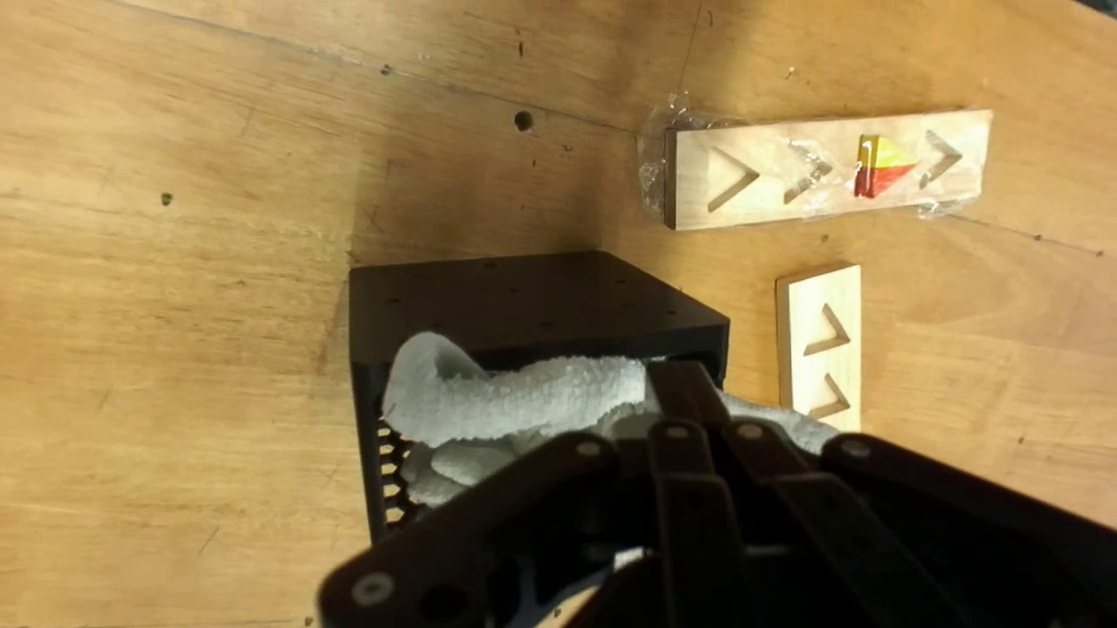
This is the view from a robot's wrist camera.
Q: How far does the black holder at pixel (x=521, y=293) sit from the notched wooden board at pixel (x=765, y=173)?
a. 12.0 cm b. 17.1 cm
A: b
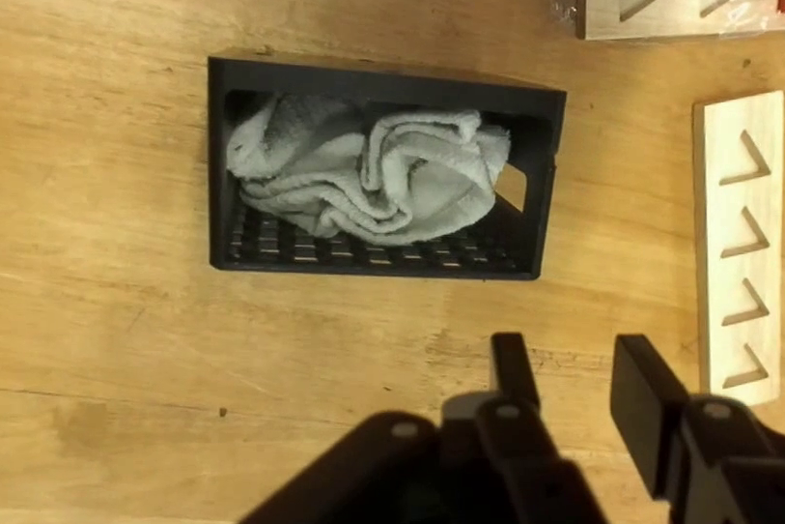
Q: How far does the towel at pixel (x=392, y=187) sit from the black holder at pixel (x=495, y=249)?
a. 8.2 cm b. 5.6 cm
A: b
